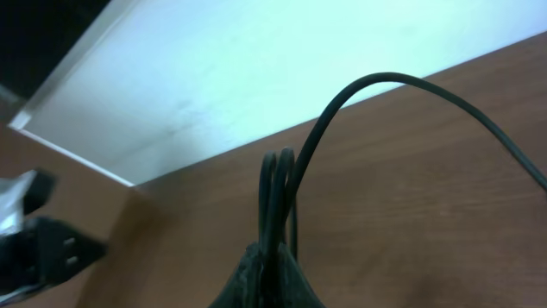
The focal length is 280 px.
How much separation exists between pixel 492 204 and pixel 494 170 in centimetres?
4.5

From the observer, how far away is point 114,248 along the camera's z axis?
0.83 meters

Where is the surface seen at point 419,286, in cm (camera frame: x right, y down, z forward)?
(16.6, 15.0, 31.7)

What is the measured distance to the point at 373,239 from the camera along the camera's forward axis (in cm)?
37.8

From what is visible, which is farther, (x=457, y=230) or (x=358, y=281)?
(x=358, y=281)

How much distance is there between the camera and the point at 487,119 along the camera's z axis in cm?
35.9

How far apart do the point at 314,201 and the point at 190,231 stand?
326mm

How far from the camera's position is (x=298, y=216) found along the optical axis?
0.48 metres

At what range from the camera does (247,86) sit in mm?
558

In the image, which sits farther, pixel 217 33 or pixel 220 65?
pixel 220 65

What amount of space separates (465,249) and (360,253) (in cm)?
12.1

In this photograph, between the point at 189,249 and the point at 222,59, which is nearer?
the point at 222,59

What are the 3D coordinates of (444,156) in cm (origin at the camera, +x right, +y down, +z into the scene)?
(23.4, 0.3, 38.1)

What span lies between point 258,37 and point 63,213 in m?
0.79

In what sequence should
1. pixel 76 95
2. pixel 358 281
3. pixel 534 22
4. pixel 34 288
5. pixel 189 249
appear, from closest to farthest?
1. pixel 34 288
2. pixel 358 281
3. pixel 534 22
4. pixel 189 249
5. pixel 76 95

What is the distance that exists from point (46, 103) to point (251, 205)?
0.59 m

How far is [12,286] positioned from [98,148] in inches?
26.55

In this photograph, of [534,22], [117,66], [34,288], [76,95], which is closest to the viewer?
[34,288]

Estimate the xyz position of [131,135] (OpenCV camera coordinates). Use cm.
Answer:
(-38.3, -5.1, 75.1)

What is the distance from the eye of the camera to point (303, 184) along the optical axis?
512mm

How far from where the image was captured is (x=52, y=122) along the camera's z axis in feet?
2.48

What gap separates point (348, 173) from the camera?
0.47 meters

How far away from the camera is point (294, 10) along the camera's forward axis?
1.388 ft
